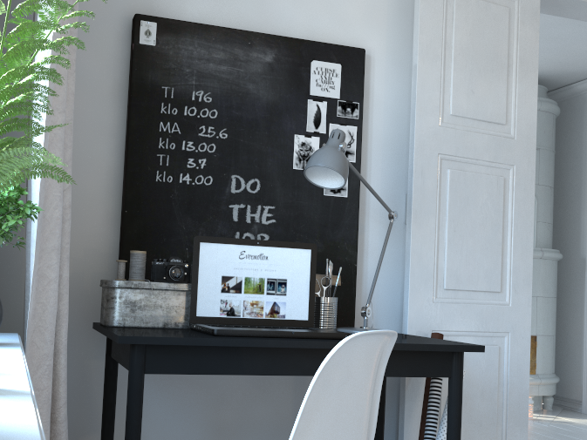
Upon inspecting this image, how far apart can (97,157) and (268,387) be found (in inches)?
43.6

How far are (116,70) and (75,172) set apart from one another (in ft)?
1.38

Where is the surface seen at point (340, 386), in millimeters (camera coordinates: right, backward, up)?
(104, -1717, -371)

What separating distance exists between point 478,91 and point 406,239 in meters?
0.72

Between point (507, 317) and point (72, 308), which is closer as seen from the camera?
point (72, 308)

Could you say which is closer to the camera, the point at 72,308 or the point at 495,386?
the point at 72,308

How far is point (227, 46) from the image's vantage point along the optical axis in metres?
3.00

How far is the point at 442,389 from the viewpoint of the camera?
313 centimetres

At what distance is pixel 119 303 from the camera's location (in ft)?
8.14

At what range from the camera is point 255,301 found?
263 centimetres

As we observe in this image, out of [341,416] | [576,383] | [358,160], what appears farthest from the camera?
[576,383]

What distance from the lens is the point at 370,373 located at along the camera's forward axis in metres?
1.80

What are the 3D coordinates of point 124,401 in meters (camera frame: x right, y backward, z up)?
(-0.63, -2.82, -0.67)

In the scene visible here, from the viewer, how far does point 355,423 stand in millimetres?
1786

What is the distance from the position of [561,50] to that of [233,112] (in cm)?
385

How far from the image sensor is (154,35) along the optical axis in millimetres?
2904

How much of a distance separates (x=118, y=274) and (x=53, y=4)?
1.71 meters

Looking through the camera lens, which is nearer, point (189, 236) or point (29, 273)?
point (29, 273)

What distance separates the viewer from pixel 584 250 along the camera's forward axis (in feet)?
22.0

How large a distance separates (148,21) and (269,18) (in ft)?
1.67

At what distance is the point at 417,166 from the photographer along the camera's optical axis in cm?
313

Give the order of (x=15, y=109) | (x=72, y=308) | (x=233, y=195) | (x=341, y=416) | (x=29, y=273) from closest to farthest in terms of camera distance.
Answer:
1. (x=15, y=109)
2. (x=341, y=416)
3. (x=29, y=273)
4. (x=72, y=308)
5. (x=233, y=195)

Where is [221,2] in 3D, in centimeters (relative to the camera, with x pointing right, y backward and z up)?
(-28, -307, 86)
